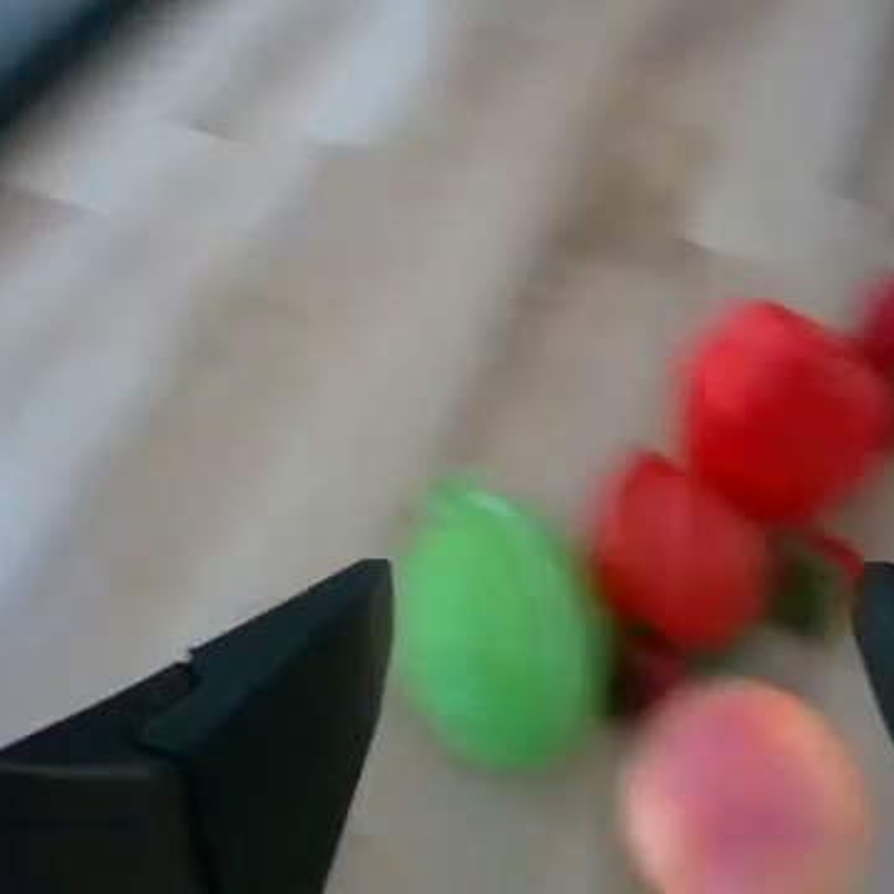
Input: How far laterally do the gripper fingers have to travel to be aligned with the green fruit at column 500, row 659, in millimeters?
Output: 22 mm left.
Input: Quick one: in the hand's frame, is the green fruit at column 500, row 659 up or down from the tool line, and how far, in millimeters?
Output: In the tool frame, the vertical correction needed to align with the green fruit at column 500, row 659 is 50 mm down.
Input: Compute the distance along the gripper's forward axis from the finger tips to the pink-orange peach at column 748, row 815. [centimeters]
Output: 3.2 cm more.
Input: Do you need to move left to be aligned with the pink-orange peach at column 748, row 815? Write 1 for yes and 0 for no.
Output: 0
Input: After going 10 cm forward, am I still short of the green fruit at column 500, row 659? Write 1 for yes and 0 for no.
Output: 0
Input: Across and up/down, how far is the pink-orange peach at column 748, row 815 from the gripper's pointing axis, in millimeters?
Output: It's 30 mm right and 69 mm down in the gripper's frame.
